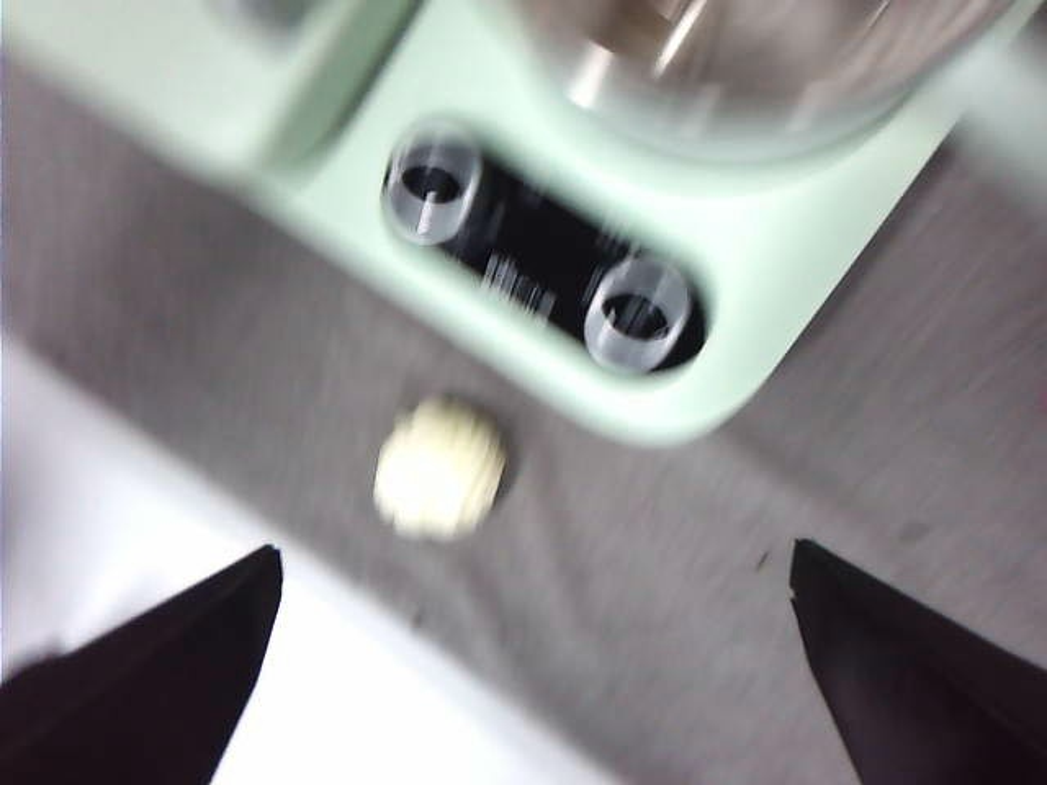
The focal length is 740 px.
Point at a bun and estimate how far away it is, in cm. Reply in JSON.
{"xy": [439, 468], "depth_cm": 31.5}
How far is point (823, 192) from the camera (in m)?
0.26
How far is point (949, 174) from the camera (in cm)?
30.1
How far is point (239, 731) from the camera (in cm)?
36.1
